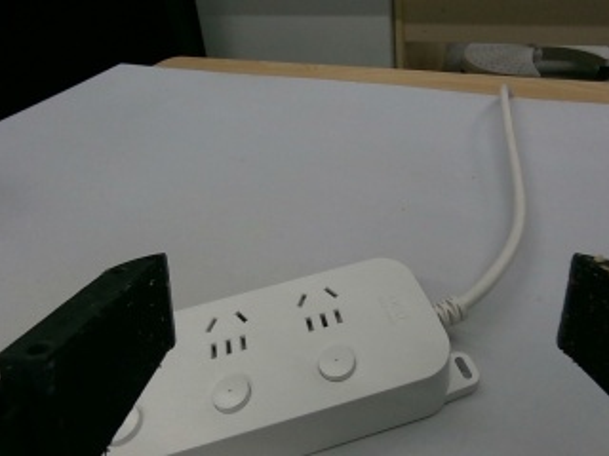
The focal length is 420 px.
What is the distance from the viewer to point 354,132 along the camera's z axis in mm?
368

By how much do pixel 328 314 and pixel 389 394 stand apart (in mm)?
42

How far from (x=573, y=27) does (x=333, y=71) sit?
1.024m

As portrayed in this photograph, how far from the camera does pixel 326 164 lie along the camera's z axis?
333 millimetres

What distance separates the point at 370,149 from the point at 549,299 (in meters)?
0.186

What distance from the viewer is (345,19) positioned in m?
1.341

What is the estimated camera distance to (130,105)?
0.510m

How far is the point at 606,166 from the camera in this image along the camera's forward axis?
0.897 ft

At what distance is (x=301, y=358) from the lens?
16.5 centimetres

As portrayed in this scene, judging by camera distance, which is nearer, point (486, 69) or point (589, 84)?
point (589, 84)

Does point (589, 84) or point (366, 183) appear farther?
point (589, 84)

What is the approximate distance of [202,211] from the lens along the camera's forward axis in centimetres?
30.9

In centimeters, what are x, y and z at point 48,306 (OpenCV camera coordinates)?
(-15.5, 4.8, 25.9)

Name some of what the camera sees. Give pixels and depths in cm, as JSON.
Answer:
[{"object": "white power strip", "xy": [305, 371], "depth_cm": 16.1}]

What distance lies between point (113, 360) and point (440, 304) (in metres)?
0.147

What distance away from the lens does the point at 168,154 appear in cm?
39.1

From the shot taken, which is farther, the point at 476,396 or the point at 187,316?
the point at 187,316

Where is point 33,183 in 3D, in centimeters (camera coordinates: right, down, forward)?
(-24.7, -4.1, 39.0)
